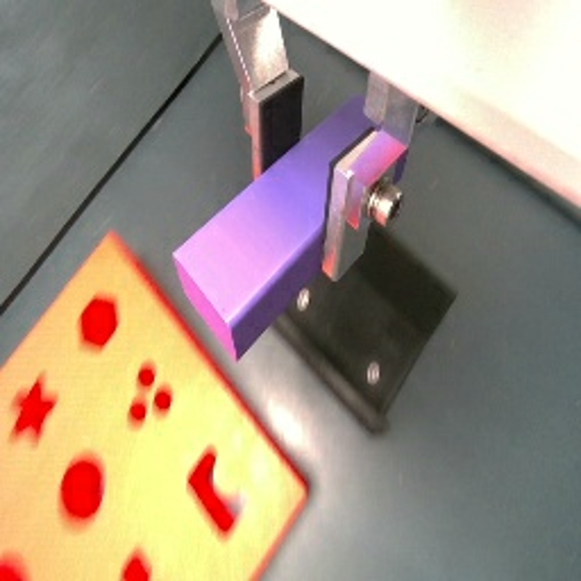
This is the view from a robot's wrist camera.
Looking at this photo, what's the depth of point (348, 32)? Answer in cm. 7.4
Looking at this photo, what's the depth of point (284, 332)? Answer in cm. 26.3
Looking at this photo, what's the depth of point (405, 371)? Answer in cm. 29.4
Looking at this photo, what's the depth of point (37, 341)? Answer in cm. 29.0
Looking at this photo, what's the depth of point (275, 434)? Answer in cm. 30.1
